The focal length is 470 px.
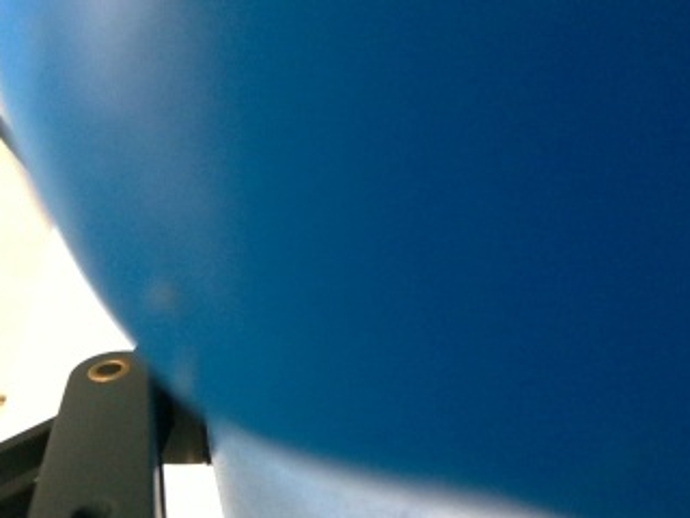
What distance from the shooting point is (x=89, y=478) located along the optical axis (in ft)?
0.174

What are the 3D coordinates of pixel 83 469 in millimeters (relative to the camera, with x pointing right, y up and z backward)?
(-32, -25, -54)

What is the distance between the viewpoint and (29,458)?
64mm

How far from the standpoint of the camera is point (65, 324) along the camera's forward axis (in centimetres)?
26.2

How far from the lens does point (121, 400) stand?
6.6 cm

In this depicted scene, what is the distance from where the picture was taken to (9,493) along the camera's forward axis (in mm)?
59

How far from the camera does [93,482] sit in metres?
0.053

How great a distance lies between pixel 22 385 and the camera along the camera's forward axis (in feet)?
0.784

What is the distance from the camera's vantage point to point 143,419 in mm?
63

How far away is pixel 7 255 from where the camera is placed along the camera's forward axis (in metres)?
1.148
